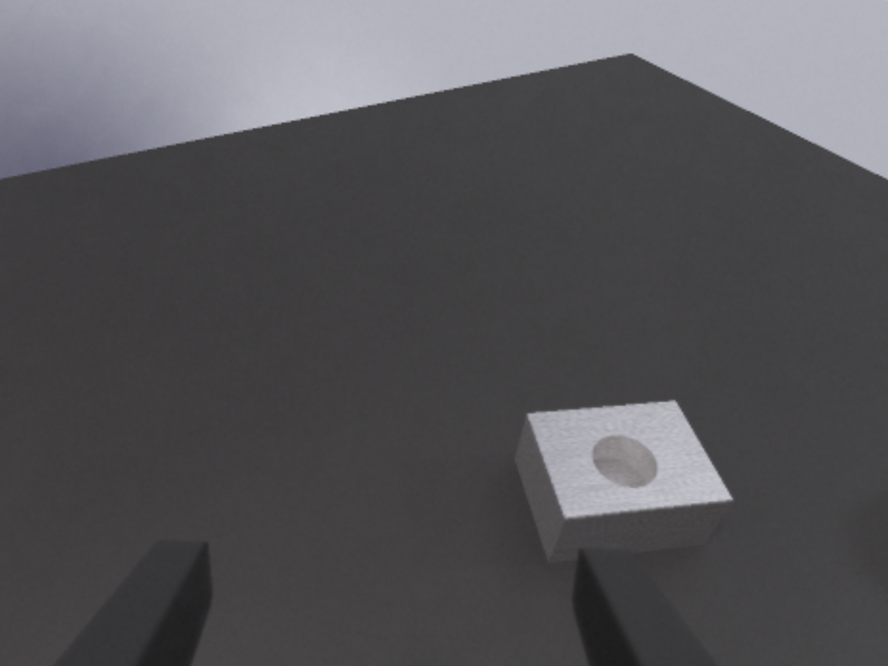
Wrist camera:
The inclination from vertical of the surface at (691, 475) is 90°.
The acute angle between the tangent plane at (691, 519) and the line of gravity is 0°.
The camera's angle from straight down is 48°.
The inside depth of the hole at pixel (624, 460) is 0.6 in.
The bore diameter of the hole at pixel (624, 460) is 1.0 in.
